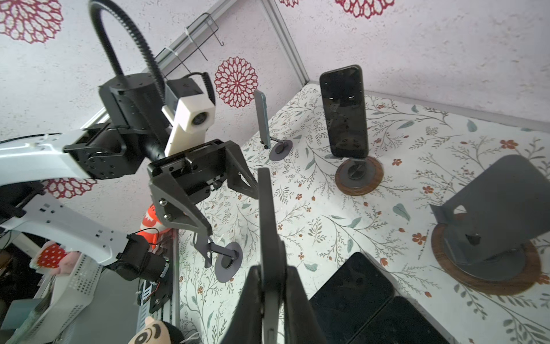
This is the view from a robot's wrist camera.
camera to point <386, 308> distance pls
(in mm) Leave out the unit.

262

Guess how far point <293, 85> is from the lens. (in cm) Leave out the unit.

84.0

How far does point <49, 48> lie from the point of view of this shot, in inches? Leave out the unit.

19.9

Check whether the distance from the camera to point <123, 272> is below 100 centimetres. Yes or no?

yes

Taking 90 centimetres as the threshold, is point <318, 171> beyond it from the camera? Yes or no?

no

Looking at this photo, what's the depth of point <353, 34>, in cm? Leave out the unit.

48.6

